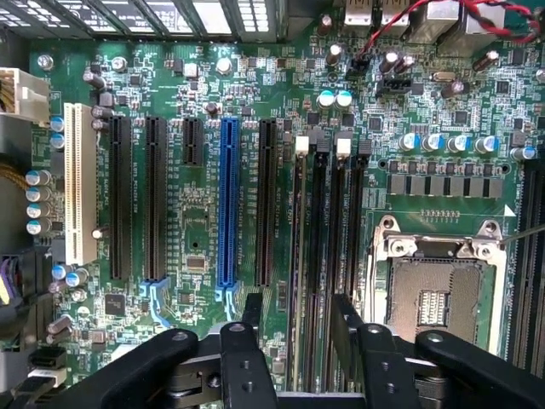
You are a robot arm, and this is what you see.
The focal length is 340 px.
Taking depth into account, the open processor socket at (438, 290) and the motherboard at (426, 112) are four inches apart.
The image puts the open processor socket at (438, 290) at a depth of seven inches.
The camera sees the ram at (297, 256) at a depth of seven inches.
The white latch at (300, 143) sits seven inches from the camera.
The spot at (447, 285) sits seven inches from the camera.
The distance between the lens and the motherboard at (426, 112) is seven inches.
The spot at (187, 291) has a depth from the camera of eight inches.
